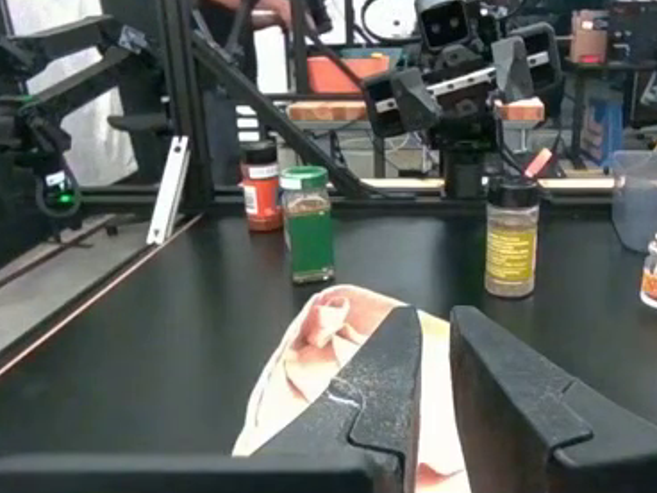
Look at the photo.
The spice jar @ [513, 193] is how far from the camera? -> 19.8 in.
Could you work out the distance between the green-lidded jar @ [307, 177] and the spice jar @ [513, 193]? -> 7.4 in.
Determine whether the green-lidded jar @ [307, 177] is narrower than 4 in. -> Yes.
